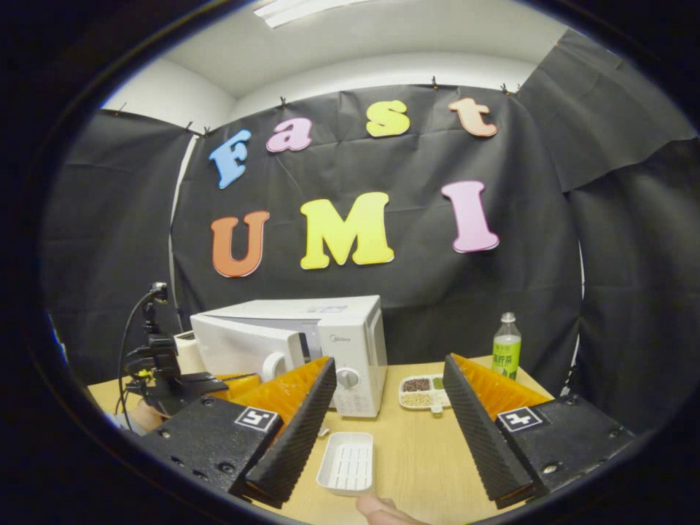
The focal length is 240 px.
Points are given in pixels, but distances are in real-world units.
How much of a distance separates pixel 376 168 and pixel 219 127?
1062 mm

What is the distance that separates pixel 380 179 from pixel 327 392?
0.842 m

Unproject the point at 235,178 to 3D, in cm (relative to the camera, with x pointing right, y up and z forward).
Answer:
(-56.4, 45.3, 95.6)

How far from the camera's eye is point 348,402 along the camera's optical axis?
1.211 ft

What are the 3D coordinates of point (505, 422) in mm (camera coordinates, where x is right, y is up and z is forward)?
(55, -69, 51)

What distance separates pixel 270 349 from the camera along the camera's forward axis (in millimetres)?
339

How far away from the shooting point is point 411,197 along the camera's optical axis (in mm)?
785

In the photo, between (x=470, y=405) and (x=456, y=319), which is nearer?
(x=470, y=405)

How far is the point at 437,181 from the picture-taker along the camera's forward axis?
762mm

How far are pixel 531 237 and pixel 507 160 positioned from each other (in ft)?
1.187

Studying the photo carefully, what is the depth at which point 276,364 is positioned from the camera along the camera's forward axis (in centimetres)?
30.5

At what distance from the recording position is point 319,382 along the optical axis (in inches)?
4.47

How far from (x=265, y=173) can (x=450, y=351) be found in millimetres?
1107

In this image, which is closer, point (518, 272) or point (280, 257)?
point (518, 272)

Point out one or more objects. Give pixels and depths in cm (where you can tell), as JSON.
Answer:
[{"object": "empty white tray", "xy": [346, 462]}, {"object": "green bottle", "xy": [507, 347], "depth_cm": 36.1}, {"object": "microwave oven", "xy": [322, 343], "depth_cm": 37.5}, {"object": "desk", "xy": [416, 451]}]

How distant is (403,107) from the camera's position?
80.8cm

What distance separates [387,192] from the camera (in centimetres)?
81.4

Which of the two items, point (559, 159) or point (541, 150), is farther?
point (541, 150)
